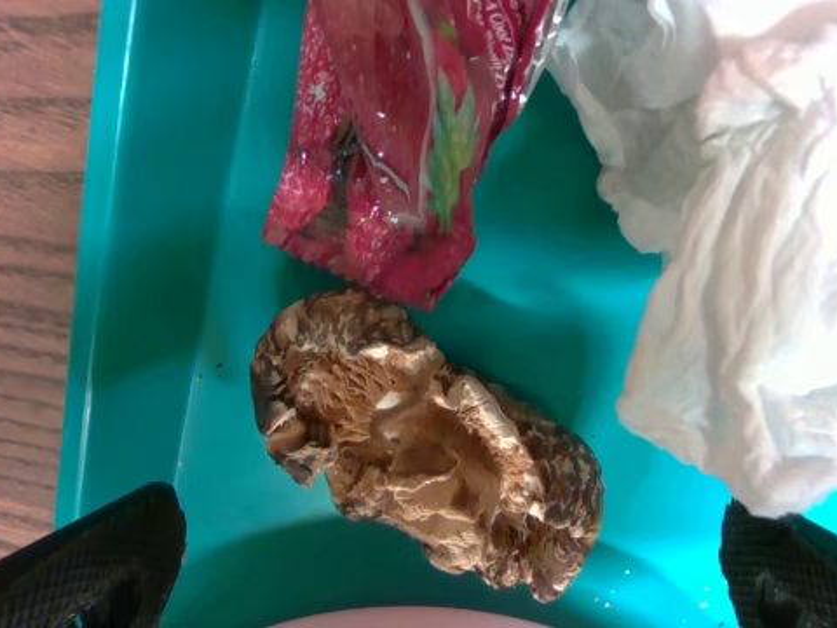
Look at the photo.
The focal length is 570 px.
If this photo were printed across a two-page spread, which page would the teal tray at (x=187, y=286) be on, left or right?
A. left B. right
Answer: A. left
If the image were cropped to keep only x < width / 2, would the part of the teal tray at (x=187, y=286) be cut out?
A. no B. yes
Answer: A. no
